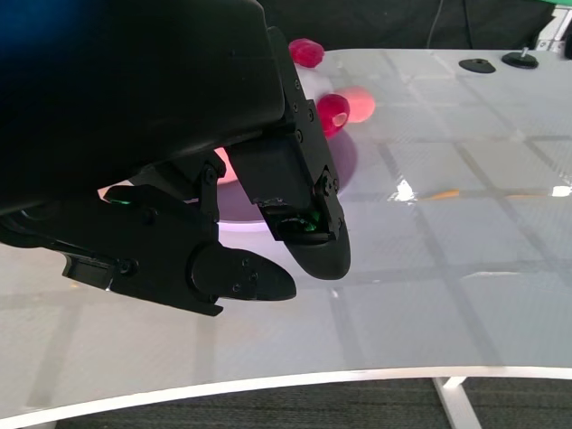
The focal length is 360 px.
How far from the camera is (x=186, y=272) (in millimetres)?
103

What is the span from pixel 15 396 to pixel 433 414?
0.938 m

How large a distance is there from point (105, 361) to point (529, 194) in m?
0.389

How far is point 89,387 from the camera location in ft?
0.665

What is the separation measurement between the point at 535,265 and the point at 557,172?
0.158 metres

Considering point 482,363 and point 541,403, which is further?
point 541,403

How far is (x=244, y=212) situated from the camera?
0.296 meters

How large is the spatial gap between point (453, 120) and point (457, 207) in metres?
0.178

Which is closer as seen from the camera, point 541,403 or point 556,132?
point 556,132

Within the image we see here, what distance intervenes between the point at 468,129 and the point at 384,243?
0.244 meters

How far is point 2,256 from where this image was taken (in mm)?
265

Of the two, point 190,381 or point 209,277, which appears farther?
point 190,381

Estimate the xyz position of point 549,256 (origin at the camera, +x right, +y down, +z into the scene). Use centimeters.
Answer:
(21.6, 3.4, 28.8)

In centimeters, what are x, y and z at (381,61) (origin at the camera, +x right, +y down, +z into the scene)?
(16.0, -25.6, 59.6)

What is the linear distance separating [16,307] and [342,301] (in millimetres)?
219

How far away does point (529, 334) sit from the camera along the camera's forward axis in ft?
0.771

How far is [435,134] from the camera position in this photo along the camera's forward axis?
0.427m

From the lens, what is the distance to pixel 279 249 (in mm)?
281

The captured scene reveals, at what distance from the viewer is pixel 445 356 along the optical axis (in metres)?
0.223

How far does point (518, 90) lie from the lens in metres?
0.532

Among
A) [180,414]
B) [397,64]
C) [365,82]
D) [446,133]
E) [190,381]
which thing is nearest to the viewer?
[190,381]

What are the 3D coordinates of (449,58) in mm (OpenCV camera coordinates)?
(289, -276, 624)

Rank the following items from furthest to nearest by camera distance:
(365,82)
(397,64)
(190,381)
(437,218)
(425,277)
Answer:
(397,64) > (365,82) > (437,218) > (425,277) > (190,381)
